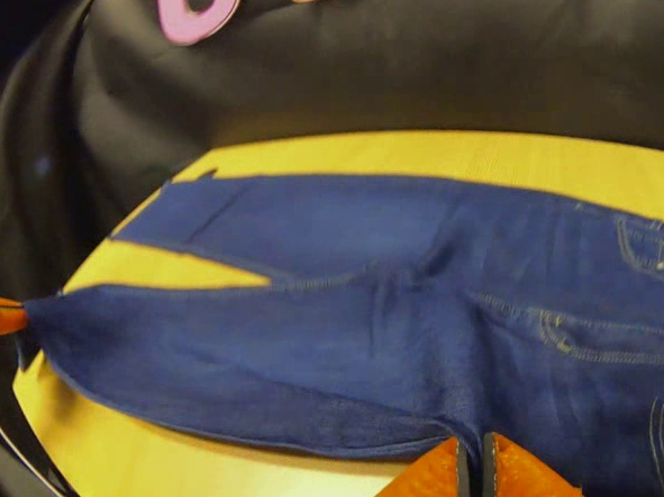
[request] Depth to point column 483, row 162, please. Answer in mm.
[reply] Point column 483, row 162 sits about 489 mm away.
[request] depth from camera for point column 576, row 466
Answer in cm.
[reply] Approximately 13.7 cm.
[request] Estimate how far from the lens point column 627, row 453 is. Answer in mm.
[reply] Approximately 129 mm.
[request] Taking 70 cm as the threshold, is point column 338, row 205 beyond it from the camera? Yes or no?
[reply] No
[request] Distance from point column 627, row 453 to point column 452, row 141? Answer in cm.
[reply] Straight line: 56.2 cm.
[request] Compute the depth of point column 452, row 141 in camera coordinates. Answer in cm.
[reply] 56.7 cm, roughly.
